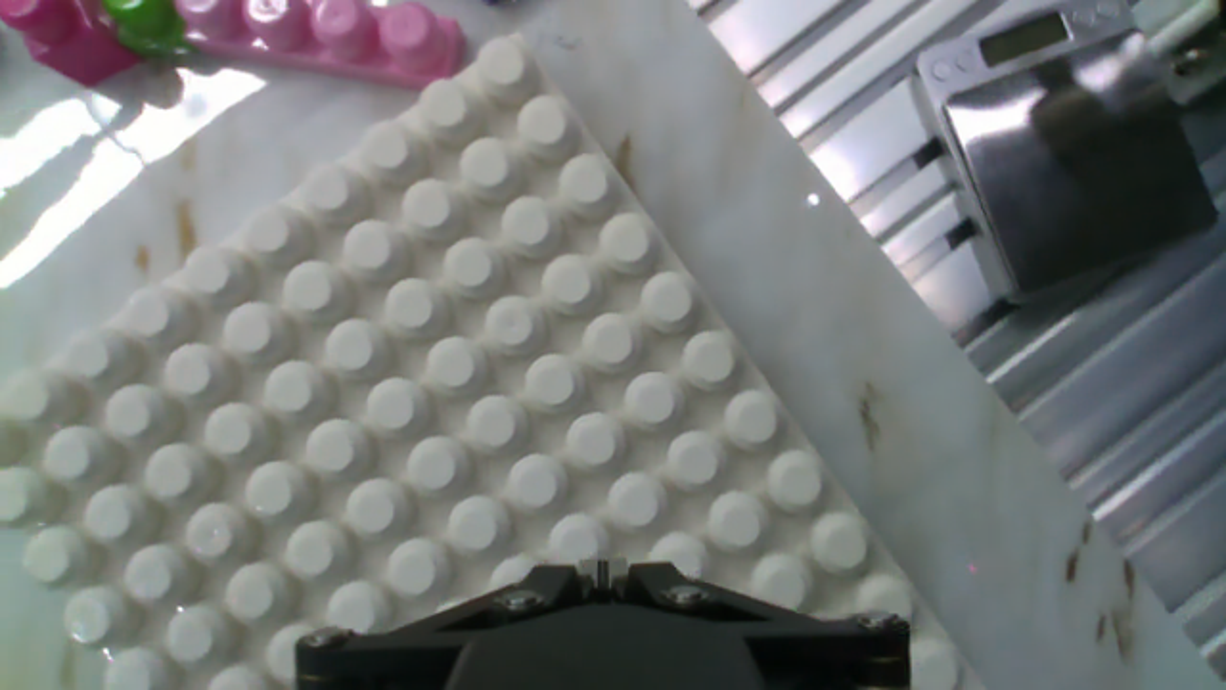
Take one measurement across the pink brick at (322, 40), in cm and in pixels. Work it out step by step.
True size ~ 12.9 cm
Opposite edges: (187, 36), (463, 46)
Apparent size = sqrt((463 - 187)**2 + (46 - 36)**2) = 276 px
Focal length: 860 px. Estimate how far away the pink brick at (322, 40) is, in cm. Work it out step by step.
Depth = focal length * true size / apparent size = 860 * 12.9 / 276 = 40.2 cm
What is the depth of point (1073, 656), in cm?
40.4
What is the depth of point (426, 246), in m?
0.390
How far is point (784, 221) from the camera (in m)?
0.419
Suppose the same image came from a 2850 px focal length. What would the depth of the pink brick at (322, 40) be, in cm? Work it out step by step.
Depth = focal length * true size / apparent size = 2850 * 12.9 / 276 = 133.2 cm
